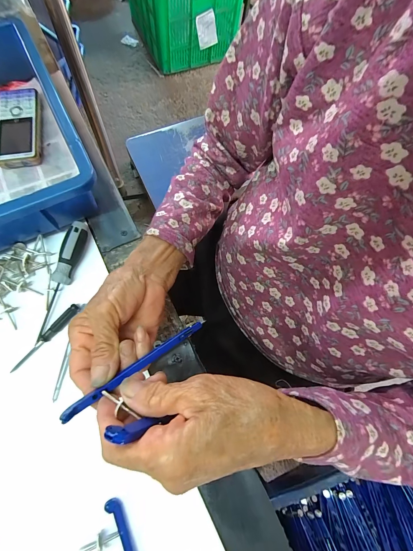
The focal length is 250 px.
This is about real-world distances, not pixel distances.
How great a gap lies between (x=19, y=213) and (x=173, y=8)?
4.996ft

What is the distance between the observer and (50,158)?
0.341 metres

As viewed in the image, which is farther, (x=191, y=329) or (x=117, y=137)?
(x=117, y=137)

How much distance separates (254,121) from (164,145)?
0.975m

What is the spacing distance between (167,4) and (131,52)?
1.600ft

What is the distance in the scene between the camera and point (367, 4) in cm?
13.7

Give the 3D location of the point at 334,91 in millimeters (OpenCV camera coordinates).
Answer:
(80, -116, 166)

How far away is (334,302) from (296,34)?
0.617ft

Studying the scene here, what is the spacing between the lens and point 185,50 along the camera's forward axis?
138.4 centimetres

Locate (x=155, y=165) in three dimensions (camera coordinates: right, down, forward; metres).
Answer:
(-0.214, -0.446, 1.025)

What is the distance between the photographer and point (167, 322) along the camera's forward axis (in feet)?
0.943

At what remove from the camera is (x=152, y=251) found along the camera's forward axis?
0.240 metres

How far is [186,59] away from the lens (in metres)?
1.422

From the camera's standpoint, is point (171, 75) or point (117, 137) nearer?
point (117, 137)

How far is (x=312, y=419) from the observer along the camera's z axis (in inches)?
5.79

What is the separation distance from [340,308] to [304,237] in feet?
0.220

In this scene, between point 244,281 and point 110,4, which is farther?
point 110,4

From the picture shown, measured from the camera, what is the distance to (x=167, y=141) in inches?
43.25

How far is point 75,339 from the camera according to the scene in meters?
0.195

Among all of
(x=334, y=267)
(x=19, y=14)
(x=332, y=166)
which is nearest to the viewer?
(x=332, y=166)

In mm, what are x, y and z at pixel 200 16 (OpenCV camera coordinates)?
(-35, -1253, 1240)

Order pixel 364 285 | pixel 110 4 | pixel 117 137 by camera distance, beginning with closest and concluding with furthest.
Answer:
pixel 364 285, pixel 117 137, pixel 110 4

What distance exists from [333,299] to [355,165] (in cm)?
10.9
